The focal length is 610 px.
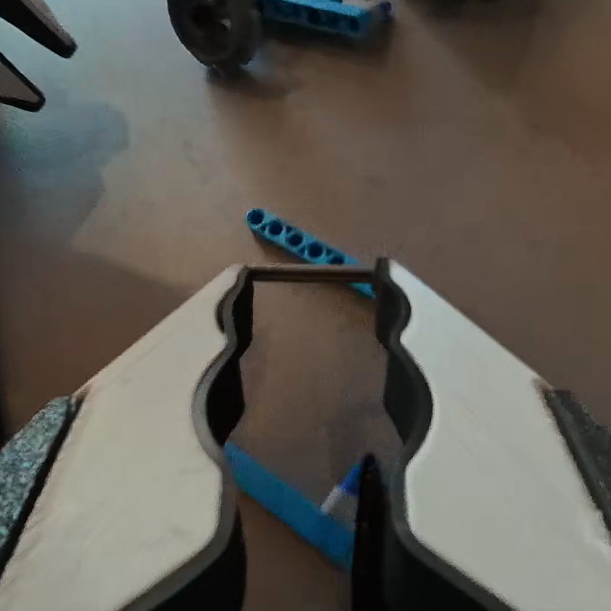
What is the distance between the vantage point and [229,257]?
0.207 metres

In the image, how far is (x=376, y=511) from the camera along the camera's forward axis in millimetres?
163

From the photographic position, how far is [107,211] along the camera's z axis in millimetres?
224

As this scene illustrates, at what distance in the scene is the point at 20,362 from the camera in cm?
20.7

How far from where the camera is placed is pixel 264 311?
0.196 metres

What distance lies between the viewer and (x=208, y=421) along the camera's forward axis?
0.092 metres

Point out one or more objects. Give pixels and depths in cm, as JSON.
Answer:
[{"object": "thin black axle", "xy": [309, 272], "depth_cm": 15.3}]

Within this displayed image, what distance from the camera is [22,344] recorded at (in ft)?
0.687
